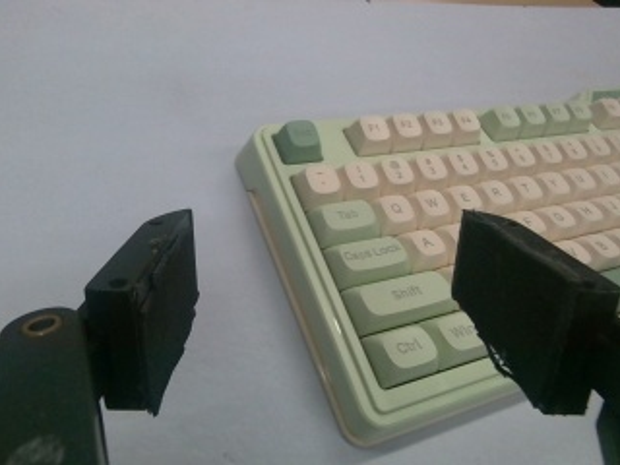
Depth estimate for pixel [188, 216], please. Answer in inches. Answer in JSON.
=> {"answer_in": 3.9}
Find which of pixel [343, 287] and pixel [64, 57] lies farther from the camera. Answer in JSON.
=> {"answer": "pixel [64, 57]"}
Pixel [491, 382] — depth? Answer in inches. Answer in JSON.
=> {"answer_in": 5.9}
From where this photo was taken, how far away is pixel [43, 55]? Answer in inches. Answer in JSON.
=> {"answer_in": 9.9}
